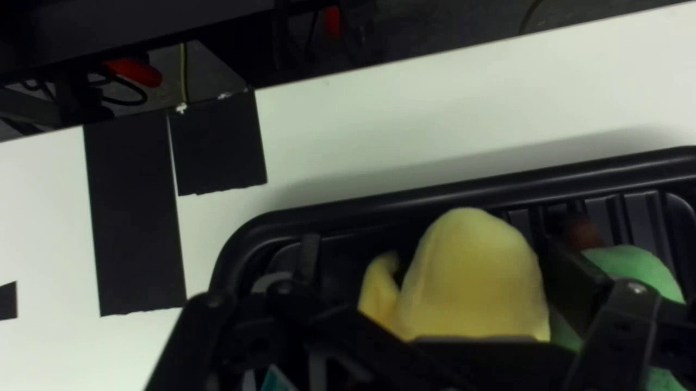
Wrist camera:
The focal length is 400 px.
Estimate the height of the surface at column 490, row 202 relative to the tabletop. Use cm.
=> 2.1 cm
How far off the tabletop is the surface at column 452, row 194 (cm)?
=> 2.2 cm
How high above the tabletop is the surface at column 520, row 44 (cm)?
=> 0.0 cm
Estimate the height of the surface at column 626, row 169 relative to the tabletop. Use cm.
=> 2.5 cm
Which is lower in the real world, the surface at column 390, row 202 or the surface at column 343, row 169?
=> The surface at column 343, row 169
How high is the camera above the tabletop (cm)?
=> 20.7 cm
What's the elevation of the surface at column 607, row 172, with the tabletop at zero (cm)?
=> 2.5 cm
